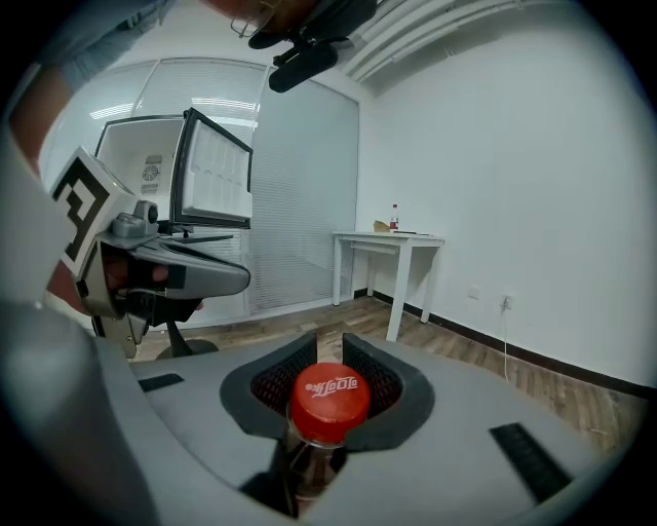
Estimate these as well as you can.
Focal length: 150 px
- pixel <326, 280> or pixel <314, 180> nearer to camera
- Pixel <314, 180>
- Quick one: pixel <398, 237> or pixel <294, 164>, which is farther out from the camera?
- Pixel <294, 164>
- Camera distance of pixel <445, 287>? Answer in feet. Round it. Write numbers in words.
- Four feet
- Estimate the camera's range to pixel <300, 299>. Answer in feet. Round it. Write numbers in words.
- Five feet
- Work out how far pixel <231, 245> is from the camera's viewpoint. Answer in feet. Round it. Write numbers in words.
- Three feet
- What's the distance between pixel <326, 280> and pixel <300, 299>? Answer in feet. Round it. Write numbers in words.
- One foot
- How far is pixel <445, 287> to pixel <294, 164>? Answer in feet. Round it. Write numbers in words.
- Five feet
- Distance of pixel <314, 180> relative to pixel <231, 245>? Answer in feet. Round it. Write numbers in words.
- Three feet
